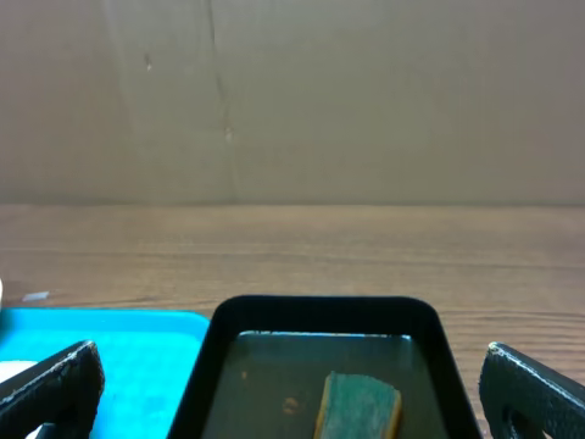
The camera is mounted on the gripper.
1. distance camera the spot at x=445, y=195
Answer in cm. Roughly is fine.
About 61 cm
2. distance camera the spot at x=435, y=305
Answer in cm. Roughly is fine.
About 40 cm
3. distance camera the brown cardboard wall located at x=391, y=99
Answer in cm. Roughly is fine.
About 55 cm
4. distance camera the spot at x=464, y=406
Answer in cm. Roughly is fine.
About 25 cm
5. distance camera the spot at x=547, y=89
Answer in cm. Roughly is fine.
About 52 cm
